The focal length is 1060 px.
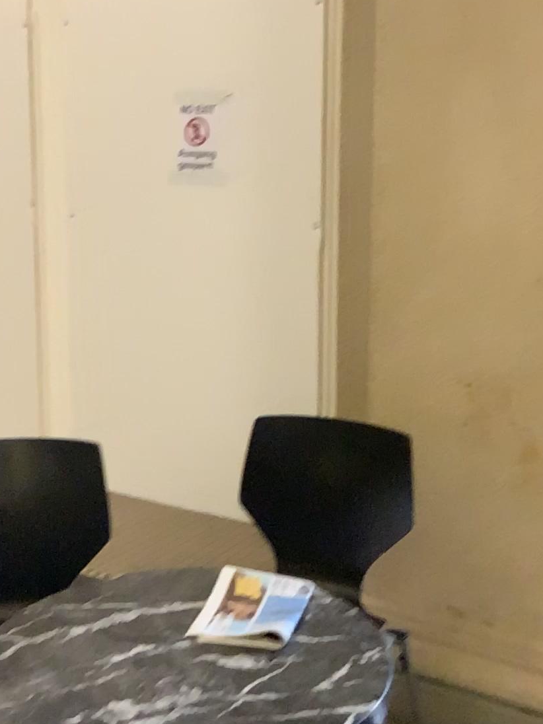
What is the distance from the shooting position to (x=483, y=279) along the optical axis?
101 inches

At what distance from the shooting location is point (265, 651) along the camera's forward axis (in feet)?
5.55

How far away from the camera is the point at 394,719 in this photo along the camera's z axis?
110 inches

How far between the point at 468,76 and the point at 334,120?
935 millimetres

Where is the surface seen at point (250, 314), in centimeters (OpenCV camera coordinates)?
(-8, -18, 402)

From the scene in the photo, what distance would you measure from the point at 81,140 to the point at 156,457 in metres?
1.34

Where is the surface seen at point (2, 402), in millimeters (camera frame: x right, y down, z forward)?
(-1220, 186, 4782)

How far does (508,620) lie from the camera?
267 cm

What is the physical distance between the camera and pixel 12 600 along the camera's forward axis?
2.39 metres

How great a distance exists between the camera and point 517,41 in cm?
240

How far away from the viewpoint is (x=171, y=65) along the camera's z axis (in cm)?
401

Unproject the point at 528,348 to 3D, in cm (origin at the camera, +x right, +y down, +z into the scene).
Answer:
(60, -3, 253)

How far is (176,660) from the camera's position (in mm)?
1651

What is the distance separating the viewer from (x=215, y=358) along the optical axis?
4.14 m

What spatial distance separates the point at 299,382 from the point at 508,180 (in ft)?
5.29
